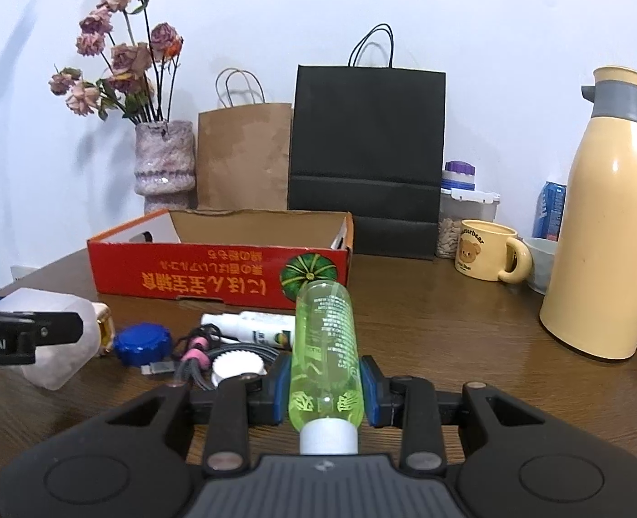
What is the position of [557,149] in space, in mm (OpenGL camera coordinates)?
(506, 244, -563)

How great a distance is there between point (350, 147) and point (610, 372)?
0.490 meters

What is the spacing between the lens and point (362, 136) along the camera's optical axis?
53.1cm

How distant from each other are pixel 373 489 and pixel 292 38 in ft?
2.440

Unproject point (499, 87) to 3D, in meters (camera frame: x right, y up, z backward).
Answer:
(0.362, 0.358, -0.554)

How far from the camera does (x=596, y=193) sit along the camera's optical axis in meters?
0.245

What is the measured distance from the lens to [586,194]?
0.849ft

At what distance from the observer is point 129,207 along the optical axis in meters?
0.768

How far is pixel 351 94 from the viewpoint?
51.7 cm

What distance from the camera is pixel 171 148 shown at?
0.594m

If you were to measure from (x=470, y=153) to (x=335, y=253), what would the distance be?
0.448m

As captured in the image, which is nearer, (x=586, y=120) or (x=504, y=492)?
(x=504, y=492)

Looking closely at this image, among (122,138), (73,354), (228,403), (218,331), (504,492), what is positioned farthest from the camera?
(122,138)

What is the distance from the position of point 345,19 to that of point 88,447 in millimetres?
748

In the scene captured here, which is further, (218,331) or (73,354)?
(218,331)

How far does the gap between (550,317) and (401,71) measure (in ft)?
1.426

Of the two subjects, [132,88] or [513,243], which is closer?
[513,243]

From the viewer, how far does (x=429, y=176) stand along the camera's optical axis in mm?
525

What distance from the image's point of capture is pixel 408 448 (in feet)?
0.192

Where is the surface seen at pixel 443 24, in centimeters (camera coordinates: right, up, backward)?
(24.8, 48.4, -53.5)

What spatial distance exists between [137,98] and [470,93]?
651mm

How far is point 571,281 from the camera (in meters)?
0.283

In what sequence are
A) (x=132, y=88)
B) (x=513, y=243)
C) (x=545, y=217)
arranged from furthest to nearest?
(x=545, y=217) → (x=132, y=88) → (x=513, y=243)
